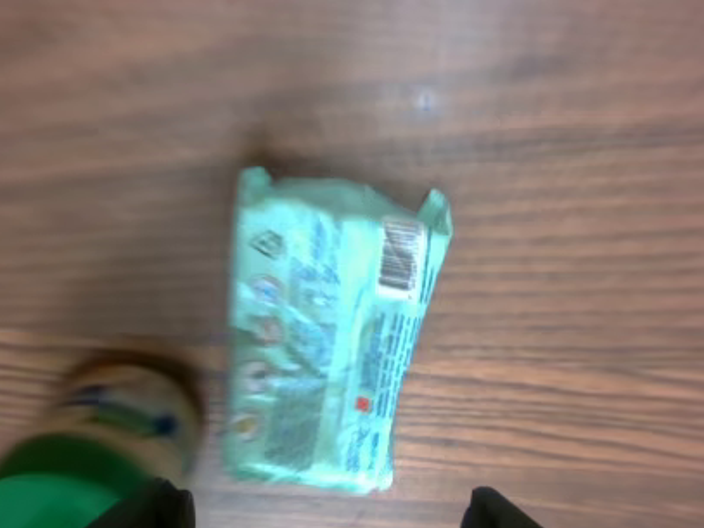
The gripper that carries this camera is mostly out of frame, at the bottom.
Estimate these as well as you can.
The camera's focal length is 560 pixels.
gap between jaw tips and the teal packet @ column 338, row 265?

around 11.7 centimetres

